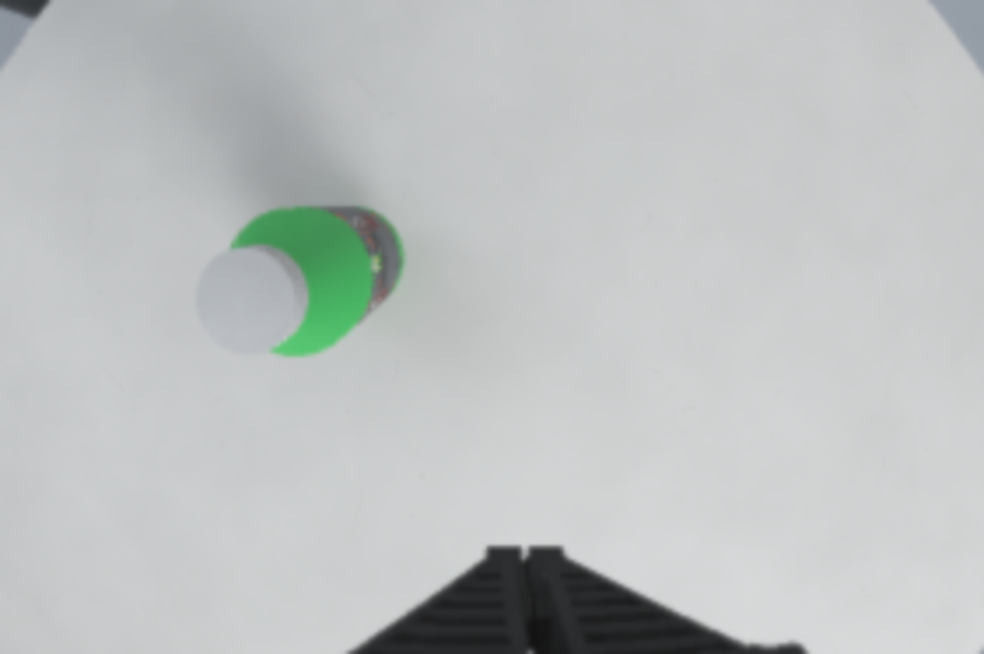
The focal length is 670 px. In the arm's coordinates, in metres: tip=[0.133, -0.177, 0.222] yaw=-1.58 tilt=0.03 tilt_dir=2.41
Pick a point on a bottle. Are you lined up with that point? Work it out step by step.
Bottle: pixel (274, 295)
Spot straight below the gripper: (504, 351)
Offset right in the image ≈ -0.066 m
Offset up in the image ≈ 0.047 m
Image right, in the arm's axes = (cos(yaw), sin(yaw)) = (cos(-1.58), sin(-1.58)) = (-0.009, -1.000)
Image up, in the arm's axes = (-sin(yaw), cos(yaw)) = (1.000, -0.009)
Move = offset right * image right + offset up * image up = -0.066 * (-0.009, -1.000) + 0.047 * (1.000, -0.009) = (0.048, 0.066) m
New position = tip + move = (0.133, -0.177) + (0.048, 0.066) = (0.181, -0.111) m
Length of the move = sqrt(0.048^2 + 0.066^2) = 0.082 m
Lined up (within 0.02 m)? 0.082 >= 0.02, so no
